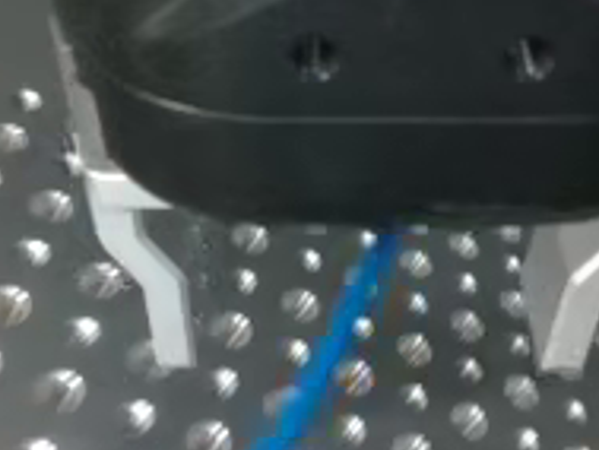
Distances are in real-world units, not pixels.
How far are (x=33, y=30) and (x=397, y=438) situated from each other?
12.8 centimetres

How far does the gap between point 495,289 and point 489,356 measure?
0.078ft

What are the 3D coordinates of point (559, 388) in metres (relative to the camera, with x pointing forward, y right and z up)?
(0.226, 0.062, -0.039)

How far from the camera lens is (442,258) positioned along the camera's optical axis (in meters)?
0.24

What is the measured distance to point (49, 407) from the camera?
16.5 centimetres

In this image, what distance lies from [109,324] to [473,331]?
0.09 meters

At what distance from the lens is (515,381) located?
0.727ft

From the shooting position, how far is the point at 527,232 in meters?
0.26

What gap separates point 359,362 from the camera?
8.03 inches

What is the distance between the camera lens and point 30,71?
0.729 ft

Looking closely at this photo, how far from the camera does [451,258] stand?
0.796 feet

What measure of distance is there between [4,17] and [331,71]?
0.566ft

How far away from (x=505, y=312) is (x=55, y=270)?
0.366ft

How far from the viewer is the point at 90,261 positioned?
19.1cm

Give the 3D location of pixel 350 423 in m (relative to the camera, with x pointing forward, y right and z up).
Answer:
(0.192, 0.010, -0.040)

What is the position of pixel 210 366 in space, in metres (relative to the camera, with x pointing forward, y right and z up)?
(0.186, -0.017, -0.028)

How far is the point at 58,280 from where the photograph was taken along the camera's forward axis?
0.18 m
